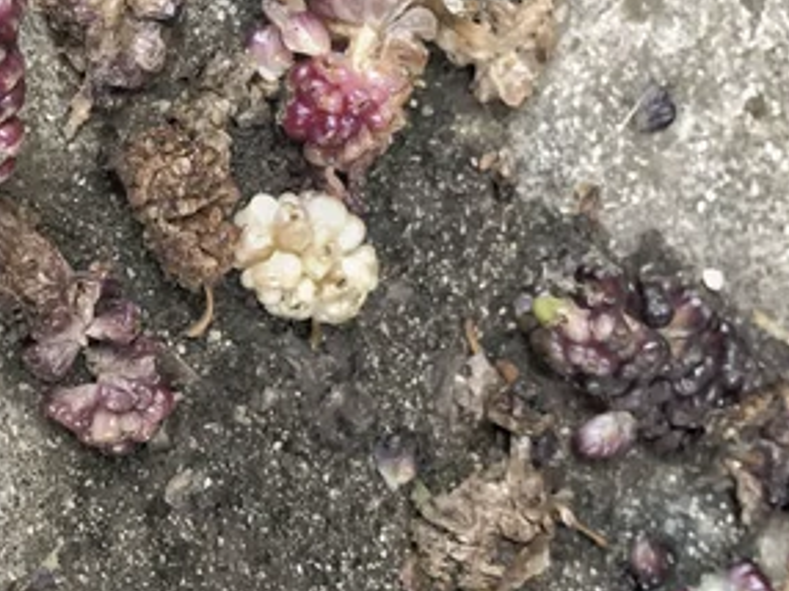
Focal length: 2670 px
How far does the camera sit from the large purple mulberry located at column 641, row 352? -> approx. 17.0 cm
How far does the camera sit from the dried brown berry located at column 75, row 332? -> approx. 16.0 cm
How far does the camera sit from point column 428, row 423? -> approx. 17.0 cm
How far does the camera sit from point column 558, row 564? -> approx. 17.2 cm
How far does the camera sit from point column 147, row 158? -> approx. 16.1 cm
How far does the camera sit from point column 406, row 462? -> approx. 16.8 cm
